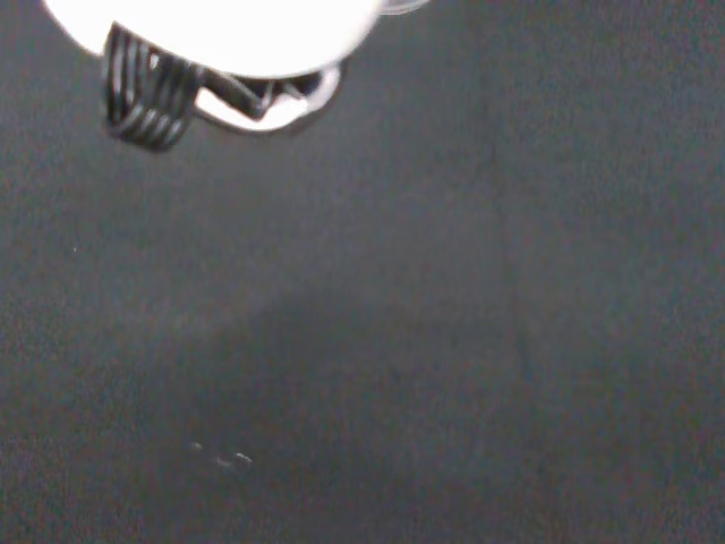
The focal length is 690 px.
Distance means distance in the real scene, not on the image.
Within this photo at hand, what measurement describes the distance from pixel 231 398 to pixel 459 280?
9.0 centimetres

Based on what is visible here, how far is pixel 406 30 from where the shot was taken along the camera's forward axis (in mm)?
299

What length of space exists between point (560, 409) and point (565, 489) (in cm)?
2.6

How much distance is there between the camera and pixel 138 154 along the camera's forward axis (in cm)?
25.7

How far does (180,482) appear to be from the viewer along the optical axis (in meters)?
0.209

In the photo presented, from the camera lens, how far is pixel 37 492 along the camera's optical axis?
20.4cm

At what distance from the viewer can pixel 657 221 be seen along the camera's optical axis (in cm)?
27.1

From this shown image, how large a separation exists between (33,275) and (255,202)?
0.078 meters

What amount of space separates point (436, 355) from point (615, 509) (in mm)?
74

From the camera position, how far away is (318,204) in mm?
257

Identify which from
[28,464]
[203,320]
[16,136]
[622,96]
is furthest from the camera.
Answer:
[622,96]

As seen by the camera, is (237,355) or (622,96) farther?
(622,96)

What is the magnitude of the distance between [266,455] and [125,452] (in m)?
0.042

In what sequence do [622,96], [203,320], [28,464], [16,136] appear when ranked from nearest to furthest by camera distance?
[28,464], [203,320], [16,136], [622,96]

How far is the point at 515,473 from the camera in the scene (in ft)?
0.728

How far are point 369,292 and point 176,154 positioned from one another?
9.0 cm

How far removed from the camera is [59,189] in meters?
0.247

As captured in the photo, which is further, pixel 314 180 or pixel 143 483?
pixel 314 180

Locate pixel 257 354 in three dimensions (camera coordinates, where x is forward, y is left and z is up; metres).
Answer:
(0.229, 0.036, -0.027)

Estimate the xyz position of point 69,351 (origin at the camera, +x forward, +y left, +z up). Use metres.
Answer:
(0.223, 0.094, -0.025)

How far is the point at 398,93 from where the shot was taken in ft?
0.932

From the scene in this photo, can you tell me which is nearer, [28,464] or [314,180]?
[28,464]

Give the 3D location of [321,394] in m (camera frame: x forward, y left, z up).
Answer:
(0.226, 0.015, -0.040)
